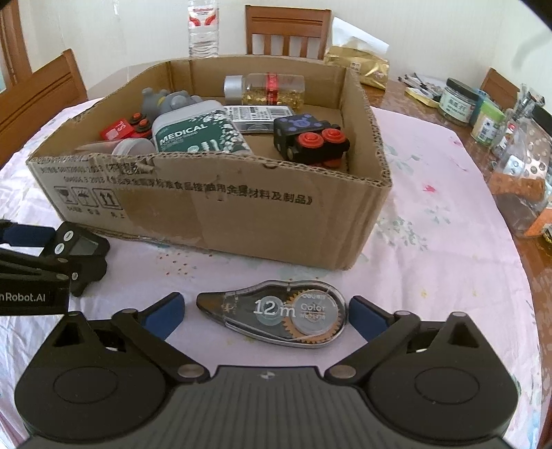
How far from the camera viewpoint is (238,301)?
13.6 cm

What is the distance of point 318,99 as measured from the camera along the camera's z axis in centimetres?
29.0

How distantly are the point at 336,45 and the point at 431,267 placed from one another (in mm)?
467

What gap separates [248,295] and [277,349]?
0.04 meters

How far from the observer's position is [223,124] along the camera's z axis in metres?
0.17

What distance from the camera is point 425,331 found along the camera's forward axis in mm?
77

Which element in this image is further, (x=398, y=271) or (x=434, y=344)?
(x=398, y=271)

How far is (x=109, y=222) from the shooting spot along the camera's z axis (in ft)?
0.53

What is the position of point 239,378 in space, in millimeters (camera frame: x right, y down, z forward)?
(-7, 33, 54)

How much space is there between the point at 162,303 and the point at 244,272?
0.208 feet

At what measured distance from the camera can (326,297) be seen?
13.5cm

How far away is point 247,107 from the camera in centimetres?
25.3

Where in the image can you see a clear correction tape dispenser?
(276,316)

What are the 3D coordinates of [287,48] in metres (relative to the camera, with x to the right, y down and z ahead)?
(0.085, -0.861, 0.938)

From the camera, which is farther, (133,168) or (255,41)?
(255,41)

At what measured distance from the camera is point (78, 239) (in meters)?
0.16

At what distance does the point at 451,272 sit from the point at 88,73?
1.86 metres

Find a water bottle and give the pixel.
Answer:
[204,29]

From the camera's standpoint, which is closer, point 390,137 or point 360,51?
point 390,137
